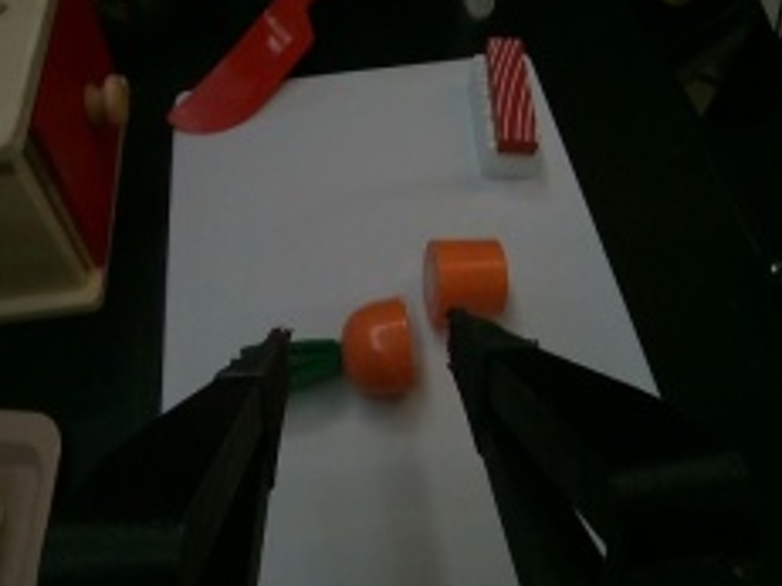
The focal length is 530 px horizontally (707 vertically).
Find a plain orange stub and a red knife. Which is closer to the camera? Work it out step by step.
Plain orange stub: pixel (458, 272), depth ≈ 28.5 cm
Red knife: pixel (252, 72), depth ≈ 39.0 cm
Compare the depths: 28.5 < 39.0
Closer to the camera: plain orange stub
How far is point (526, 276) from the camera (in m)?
0.33
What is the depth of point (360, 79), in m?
0.40
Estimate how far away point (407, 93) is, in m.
0.39
